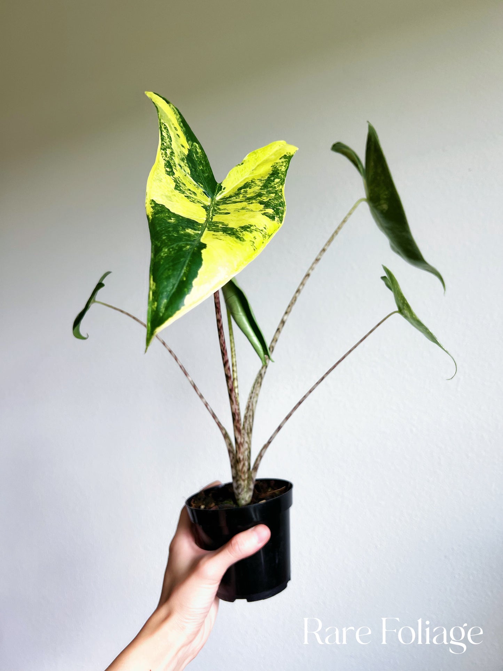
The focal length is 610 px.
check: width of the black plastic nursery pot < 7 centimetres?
No

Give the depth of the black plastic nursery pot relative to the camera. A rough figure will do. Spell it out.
Sixty centimetres

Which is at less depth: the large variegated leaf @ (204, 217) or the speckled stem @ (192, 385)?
The large variegated leaf

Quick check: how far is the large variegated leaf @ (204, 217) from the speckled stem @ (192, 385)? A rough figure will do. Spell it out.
Twenty-seven centimetres

